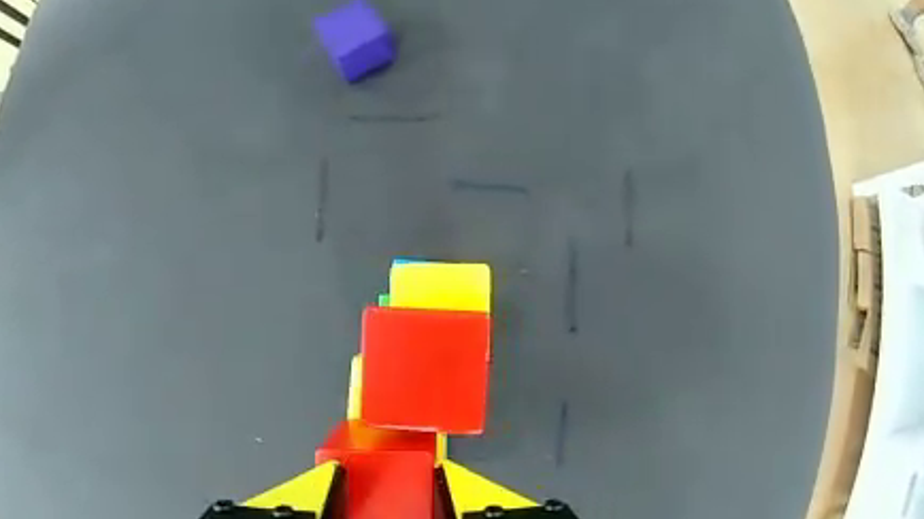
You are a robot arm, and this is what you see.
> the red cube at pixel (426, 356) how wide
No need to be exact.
3 centimetres
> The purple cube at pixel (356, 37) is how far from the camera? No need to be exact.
20 centimetres
